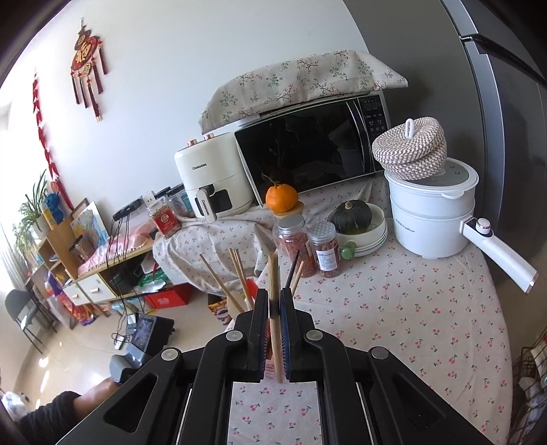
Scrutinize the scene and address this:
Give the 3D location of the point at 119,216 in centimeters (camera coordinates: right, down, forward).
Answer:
(-87.1, -13.9, 94.3)

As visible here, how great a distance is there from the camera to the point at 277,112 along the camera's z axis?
0.49 m

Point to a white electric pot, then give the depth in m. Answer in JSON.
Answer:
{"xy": [431, 219], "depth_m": 0.329}

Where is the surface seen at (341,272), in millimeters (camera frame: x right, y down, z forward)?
(153, 73, 471)

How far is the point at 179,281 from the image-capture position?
2.702ft

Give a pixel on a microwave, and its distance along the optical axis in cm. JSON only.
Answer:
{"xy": [308, 144], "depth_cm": 54.5}

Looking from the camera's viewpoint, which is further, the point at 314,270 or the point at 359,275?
the point at 314,270

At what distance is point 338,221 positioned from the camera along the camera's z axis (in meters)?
0.48

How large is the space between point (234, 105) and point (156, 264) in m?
0.77

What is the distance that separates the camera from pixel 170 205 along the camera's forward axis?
0.77 metres

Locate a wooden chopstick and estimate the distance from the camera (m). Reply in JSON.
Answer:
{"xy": [274, 274], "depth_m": 0.131}

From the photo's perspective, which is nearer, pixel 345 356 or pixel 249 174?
pixel 345 356

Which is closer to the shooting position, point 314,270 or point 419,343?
point 419,343

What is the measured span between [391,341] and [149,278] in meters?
1.02

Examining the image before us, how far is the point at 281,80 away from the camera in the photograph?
429 millimetres

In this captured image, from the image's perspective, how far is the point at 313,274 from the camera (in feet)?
1.63

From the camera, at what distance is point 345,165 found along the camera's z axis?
0.58 metres

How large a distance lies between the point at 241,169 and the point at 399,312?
639 millimetres

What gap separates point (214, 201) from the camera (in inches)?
27.23

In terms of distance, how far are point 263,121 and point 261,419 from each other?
26.05 inches
